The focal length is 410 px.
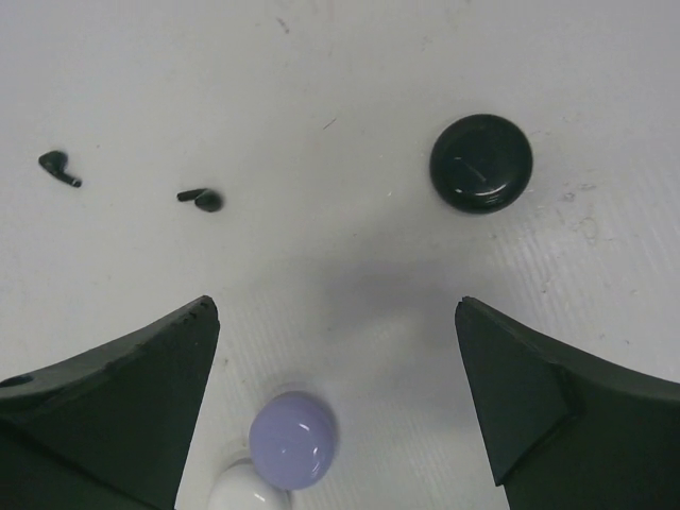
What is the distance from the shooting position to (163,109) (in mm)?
267

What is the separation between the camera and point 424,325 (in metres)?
0.222

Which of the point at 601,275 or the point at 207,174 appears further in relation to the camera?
the point at 207,174

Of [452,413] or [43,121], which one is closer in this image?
[452,413]

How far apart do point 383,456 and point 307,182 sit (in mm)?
160

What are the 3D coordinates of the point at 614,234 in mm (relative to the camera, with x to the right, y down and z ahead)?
(133, -12, 199)

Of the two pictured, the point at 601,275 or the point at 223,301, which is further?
the point at 223,301

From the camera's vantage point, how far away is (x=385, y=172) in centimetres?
22.9

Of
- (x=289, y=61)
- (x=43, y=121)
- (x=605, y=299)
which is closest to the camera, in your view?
(x=605, y=299)

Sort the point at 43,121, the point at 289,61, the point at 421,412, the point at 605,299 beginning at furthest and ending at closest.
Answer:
the point at 43,121 > the point at 289,61 > the point at 421,412 > the point at 605,299

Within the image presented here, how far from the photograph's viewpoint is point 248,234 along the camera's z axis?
249mm

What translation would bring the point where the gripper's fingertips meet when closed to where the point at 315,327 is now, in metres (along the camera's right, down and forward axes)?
(-0.014, 0.022, 0.088)

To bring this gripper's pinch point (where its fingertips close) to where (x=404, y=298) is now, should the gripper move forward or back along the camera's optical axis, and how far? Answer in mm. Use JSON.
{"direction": "forward", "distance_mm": 76}

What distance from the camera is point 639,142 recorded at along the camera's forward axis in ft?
0.646

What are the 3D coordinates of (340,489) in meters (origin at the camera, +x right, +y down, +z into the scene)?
(-0.001, 0.131, 0.232)

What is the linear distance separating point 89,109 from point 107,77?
0.085 feet

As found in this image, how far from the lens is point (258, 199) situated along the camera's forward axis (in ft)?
0.814

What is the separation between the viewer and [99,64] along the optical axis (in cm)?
28.0

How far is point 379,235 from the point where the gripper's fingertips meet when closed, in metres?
0.088

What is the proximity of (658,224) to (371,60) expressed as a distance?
0.169 m

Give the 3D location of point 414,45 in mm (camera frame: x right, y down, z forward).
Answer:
(40, -117, 225)

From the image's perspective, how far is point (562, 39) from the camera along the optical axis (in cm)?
20.6

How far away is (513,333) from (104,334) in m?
0.267

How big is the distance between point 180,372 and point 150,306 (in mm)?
172

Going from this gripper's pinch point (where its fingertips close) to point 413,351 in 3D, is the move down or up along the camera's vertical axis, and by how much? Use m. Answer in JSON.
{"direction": "down", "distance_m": 0.033}

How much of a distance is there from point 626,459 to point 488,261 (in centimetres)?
15.7

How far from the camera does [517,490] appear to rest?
0.100 m
